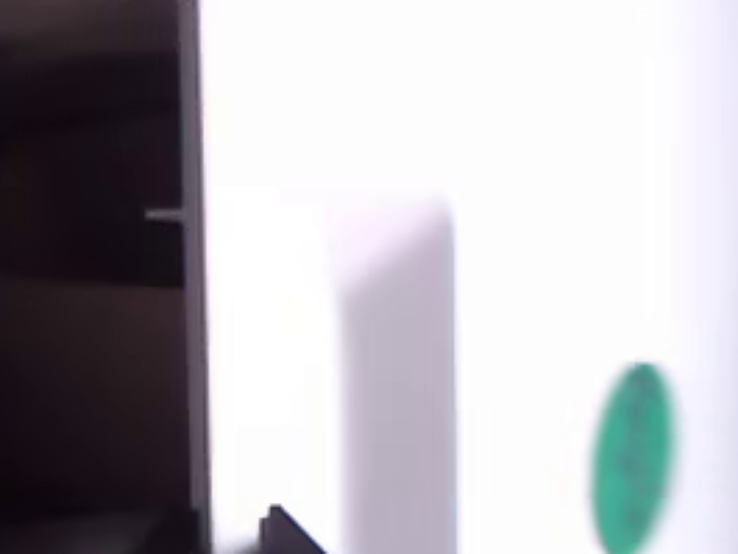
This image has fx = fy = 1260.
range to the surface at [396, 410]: 196 millimeters
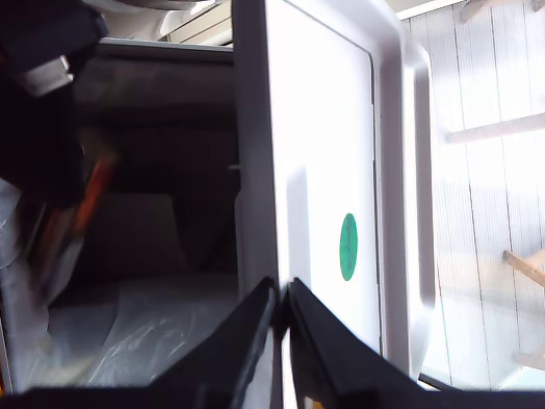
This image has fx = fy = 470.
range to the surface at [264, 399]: 107 millimeters
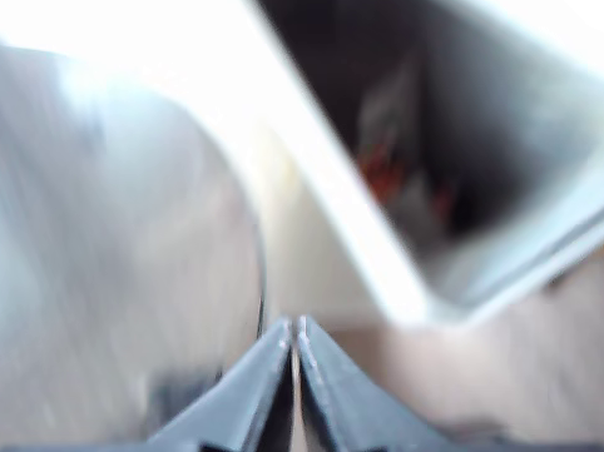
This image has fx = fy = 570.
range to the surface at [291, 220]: 332 millimeters
